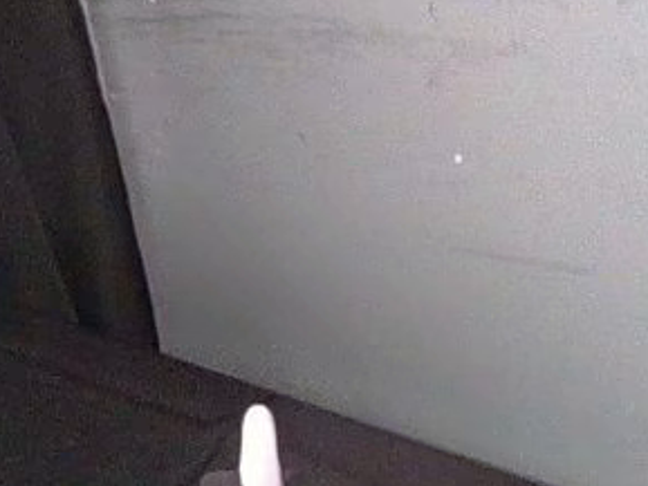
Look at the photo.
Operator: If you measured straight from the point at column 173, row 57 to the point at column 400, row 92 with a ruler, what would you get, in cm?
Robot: 25.8 cm
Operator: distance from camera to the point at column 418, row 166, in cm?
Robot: 80.5 cm, roughly.
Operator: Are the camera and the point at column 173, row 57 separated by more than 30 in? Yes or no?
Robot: Yes.
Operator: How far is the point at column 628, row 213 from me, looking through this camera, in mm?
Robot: Close to 726 mm.
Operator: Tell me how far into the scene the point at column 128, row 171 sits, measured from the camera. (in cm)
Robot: Depth: 101.4 cm.
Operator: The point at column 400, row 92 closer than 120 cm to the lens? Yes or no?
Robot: Yes.
